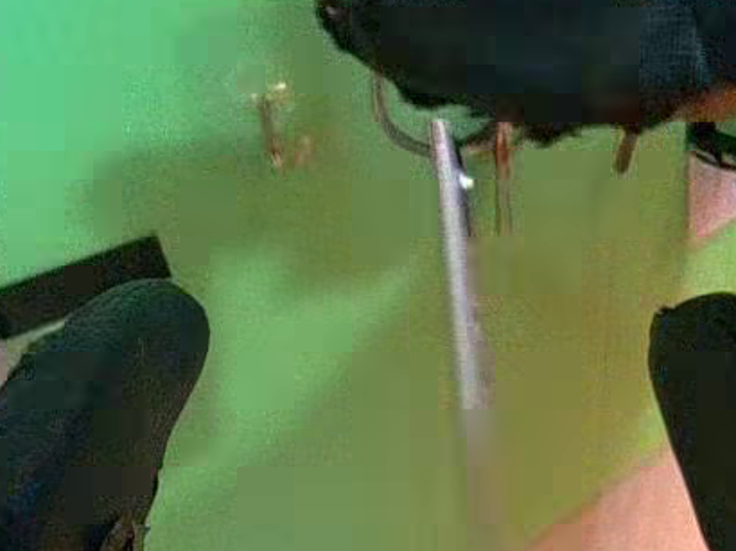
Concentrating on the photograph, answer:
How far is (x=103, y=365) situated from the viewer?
0.246 feet

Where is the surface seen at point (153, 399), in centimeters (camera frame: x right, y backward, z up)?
(-2.5, -8.4, -1.4)

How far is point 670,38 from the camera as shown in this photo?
99mm

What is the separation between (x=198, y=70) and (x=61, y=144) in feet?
0.158

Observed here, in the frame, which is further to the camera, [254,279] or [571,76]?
[254,279]

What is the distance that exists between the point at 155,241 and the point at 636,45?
18.2 centimetres

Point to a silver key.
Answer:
(456, 266)

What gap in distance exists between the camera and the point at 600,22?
3.88 inches

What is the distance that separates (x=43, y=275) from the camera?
0.754 ft

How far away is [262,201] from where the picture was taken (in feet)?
0.853

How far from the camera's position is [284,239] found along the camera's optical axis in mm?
271

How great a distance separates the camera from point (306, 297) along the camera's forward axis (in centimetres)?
28.8

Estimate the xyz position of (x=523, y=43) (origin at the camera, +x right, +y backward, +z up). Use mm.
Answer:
(21, -101, 32)

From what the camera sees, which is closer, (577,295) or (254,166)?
(254,166)

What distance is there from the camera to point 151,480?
0.083 m

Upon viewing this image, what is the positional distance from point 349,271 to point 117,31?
12.8 centimetres

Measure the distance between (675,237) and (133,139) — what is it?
1.092ft

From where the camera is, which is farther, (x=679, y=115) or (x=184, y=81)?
(x=184, y=81)
